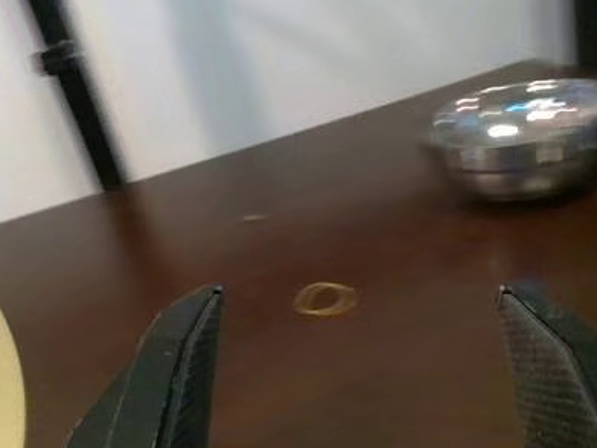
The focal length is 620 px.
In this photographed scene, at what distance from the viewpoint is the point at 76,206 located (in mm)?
730

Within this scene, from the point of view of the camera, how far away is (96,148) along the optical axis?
0.857 meters

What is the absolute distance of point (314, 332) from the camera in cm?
36.8

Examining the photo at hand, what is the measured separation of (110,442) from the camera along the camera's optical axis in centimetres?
7.1

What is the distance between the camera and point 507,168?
0.438 metres

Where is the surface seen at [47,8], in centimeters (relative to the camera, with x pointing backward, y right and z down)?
(-77.8, -32.0, -27.5)

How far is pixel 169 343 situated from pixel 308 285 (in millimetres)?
335

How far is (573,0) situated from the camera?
90.1 cm

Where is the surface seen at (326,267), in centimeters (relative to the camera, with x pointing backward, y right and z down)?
(-44.0, 2.0, 3.1)

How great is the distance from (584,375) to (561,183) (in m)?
0.395

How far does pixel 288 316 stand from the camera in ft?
1.286

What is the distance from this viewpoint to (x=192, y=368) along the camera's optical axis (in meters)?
0.085

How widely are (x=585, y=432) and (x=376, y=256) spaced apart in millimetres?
361

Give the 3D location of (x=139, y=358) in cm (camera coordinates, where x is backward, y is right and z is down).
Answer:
(-8.3, -2.2, 1.8)

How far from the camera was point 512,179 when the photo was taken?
17.39 inches

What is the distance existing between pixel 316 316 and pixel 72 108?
0.587 m
